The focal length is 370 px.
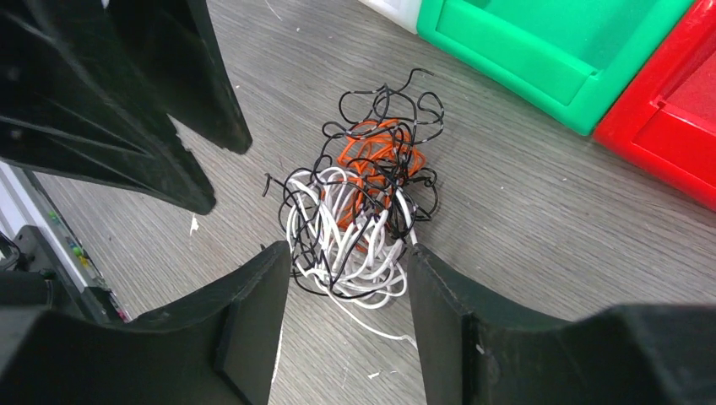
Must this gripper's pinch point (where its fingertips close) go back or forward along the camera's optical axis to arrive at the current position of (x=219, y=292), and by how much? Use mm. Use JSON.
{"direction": "back", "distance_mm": 58}

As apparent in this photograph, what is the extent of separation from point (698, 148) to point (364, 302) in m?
0.179

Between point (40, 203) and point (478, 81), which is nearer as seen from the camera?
point (478, 81)

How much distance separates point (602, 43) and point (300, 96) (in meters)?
0.206

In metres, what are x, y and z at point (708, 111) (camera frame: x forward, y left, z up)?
(0.182, -0.179, 0.048)

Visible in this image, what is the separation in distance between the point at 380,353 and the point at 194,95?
174mm

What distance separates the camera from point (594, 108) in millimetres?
169

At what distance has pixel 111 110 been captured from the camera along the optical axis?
0.406 ft

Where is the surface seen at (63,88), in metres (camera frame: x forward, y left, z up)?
(0.119, 0.096, 0.039)

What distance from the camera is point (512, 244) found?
206mm

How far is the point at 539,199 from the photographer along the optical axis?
0.676ft

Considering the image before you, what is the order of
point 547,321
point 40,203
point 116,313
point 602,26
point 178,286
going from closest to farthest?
point 547,321, point 602,26, point 178,286, point 116,313, point 40,203

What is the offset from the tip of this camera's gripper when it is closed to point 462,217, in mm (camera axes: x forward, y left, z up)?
(71, -69, 12)

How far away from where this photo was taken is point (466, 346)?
70 millimetres

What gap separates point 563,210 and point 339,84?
0.178 metres

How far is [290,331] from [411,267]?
0.145 metres

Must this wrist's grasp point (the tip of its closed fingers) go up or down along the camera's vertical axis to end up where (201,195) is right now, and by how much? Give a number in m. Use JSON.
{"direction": "up", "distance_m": 0.023}

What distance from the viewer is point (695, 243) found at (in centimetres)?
17.4

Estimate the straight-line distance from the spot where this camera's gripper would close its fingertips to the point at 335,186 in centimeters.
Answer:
5.5

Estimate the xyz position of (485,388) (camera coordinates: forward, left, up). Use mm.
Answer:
(62, -22, -31)

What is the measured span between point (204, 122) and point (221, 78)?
26 mm

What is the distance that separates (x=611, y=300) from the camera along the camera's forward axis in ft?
0.596

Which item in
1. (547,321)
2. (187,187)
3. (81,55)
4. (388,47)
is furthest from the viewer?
(388,47)

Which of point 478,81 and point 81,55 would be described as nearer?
point 81,55

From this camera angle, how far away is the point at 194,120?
0.580ft

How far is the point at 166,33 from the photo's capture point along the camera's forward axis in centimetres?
14.6
